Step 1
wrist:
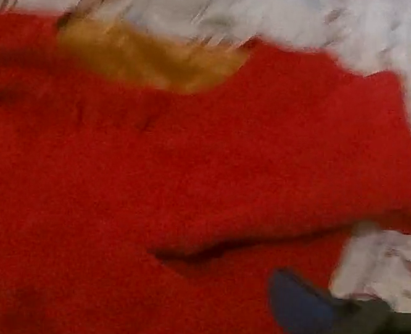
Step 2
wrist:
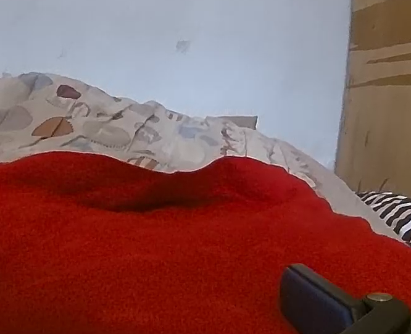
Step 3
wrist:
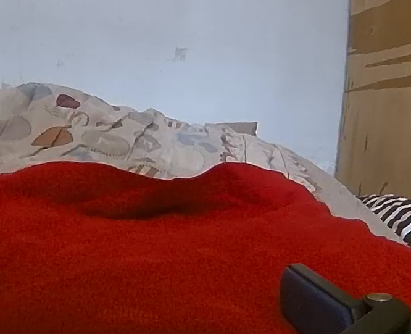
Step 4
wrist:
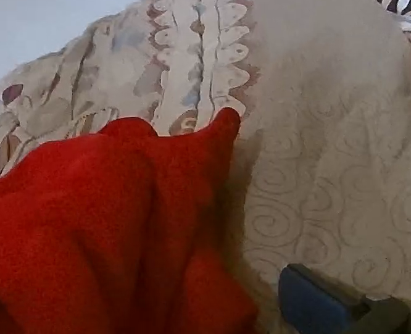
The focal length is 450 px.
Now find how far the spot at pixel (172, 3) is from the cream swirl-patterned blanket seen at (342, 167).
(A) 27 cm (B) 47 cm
(B) 47 cm
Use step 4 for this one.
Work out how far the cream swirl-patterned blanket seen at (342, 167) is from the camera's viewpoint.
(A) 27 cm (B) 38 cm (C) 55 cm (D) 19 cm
(D) 19 cm
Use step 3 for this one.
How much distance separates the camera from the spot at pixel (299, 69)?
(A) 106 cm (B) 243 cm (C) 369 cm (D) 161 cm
(D) 161 cm
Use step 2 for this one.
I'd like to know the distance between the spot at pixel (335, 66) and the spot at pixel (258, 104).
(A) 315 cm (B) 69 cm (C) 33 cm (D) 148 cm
(C) 33 cm
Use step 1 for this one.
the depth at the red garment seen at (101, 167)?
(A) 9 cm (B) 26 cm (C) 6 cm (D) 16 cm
(B) 26 cm
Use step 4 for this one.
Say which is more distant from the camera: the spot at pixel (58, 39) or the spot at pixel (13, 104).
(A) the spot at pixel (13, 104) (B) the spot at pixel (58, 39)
(B) the spot at pixel (58, 39)
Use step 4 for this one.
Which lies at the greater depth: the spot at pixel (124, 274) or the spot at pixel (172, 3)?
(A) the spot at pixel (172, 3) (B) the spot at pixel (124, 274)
(A) the spot at pixel (172, 3)
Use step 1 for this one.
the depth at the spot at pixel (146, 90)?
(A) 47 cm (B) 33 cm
(B) 33 cm
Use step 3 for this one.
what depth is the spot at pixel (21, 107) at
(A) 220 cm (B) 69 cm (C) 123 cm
(B) 69 cm
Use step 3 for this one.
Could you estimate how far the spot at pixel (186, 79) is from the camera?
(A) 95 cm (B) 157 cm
(B) 157 cm
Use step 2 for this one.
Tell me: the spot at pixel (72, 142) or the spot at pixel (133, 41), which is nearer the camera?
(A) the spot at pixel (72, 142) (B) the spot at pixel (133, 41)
(A) the spot at pixel (72, 142)
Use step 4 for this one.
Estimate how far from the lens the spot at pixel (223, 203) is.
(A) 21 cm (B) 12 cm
(A) 21 cm
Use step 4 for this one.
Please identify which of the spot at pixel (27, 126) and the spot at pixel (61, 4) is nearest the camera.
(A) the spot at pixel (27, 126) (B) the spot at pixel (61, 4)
(A) the spot at pixel (27, 126)
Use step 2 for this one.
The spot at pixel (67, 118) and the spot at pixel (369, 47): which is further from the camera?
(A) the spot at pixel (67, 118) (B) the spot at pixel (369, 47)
(B) the spot at pixel (369, 47)
